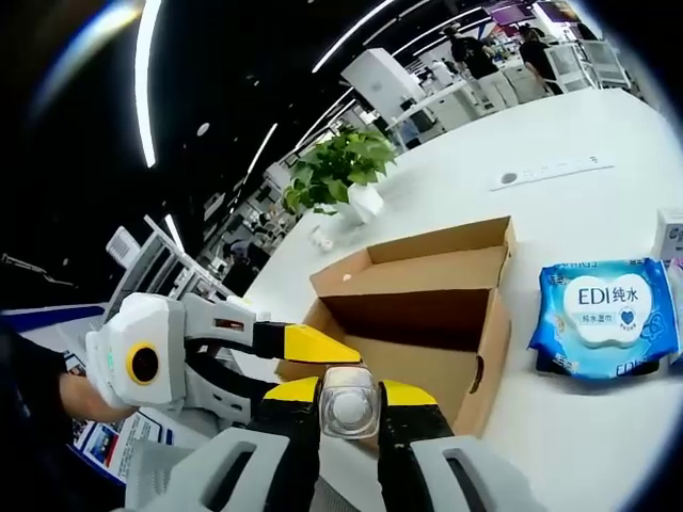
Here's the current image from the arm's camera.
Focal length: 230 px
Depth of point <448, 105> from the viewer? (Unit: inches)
approx. 81.7 in
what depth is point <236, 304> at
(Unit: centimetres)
approx. 13.8 cm
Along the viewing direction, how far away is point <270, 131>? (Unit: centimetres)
approx. 439.0 cm
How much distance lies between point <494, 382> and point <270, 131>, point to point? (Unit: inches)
approx. 232.2 in
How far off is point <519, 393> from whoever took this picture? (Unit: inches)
approx. 6.0 in
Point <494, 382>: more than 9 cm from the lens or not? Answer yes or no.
yes
